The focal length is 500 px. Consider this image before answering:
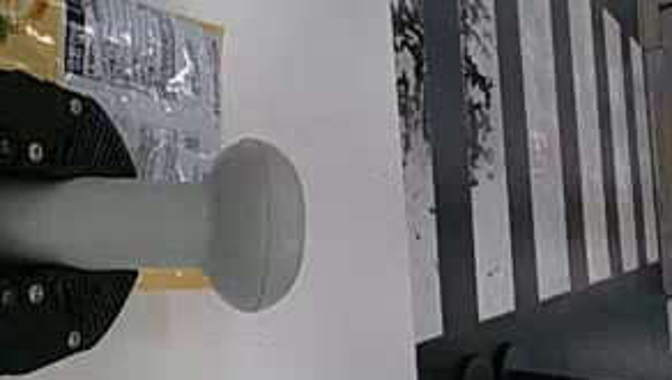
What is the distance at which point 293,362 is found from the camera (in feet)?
1.334

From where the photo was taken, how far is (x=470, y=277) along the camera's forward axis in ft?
7.422

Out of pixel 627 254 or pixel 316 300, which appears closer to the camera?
pixel 316 300

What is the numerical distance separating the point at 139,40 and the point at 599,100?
446.2 cm

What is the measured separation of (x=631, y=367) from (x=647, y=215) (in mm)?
1620

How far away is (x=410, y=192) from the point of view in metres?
1.970

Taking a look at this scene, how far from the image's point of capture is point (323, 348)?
0.434m

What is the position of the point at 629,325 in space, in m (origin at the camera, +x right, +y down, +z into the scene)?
(2.416, 1.131, 4.272)

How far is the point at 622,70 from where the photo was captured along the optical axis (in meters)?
4.782

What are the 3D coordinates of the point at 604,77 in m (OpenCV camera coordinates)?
(2.164, -0.910, 4.300)

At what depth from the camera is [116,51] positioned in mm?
253

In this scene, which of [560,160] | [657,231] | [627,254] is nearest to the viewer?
[560,160]

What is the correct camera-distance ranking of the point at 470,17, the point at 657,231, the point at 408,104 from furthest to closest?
the point at 657,231, the point at 470,17, the point at 408,104

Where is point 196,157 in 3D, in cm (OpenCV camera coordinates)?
(-8.0, -1.8, 28.3)

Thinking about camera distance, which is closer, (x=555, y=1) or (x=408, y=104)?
(x=408, y=104)

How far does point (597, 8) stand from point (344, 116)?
4567 millimetres

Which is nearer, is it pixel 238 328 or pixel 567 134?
pixel 238 328

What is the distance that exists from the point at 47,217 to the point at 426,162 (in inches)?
77.44

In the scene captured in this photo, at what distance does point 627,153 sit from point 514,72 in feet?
8.018

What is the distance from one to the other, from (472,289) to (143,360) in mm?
2129

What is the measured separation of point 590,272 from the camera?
141.71 inches

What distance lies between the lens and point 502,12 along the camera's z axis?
281.4cm

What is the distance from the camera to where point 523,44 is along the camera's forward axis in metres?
3.007
